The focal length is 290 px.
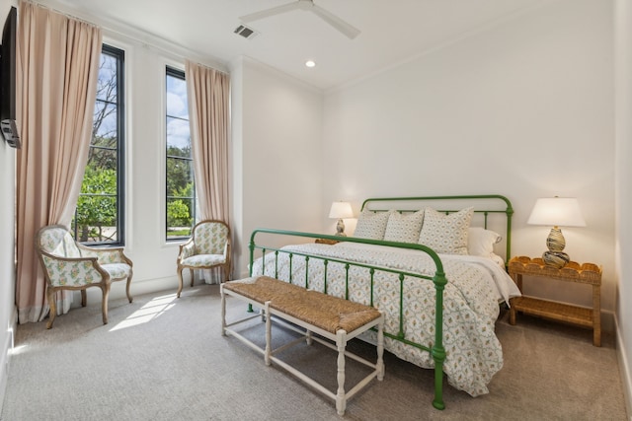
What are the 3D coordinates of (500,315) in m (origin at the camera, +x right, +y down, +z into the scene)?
(1.84, 1.05, 2.91)

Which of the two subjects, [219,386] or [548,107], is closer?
[219,386]

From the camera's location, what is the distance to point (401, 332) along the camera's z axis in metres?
1.76

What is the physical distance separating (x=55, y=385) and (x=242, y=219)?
248 centimetres

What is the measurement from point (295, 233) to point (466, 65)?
2.89 m

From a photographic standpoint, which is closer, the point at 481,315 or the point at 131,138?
the point at 481,315

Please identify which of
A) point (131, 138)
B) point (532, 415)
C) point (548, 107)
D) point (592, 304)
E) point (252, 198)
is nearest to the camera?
point (532, 415)

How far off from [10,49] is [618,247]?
431 cm

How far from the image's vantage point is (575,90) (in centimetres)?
273

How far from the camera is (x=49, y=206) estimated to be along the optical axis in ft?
9.20

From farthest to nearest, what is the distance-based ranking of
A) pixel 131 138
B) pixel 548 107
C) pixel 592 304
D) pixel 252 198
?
1. pixel 252 198
2. pixel 131 138
3. pixel 548 107
4. pixel 592 304

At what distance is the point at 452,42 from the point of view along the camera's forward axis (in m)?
3.50

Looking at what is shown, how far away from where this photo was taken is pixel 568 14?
2.77m

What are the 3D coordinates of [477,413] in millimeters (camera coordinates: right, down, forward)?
(848, 1069, 1530)

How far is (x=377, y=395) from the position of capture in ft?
5.48

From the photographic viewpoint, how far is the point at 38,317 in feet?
8.80

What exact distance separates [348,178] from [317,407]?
348 centimetres

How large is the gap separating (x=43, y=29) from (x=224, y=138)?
6.57 feet

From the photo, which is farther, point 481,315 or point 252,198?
point 252,198

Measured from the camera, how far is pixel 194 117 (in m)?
3.84

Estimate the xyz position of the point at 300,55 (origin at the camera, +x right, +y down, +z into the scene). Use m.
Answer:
(-0.20, -2.06, 3.87)

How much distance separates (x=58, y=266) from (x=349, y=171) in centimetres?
365

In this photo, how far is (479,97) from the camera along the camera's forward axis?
332cm
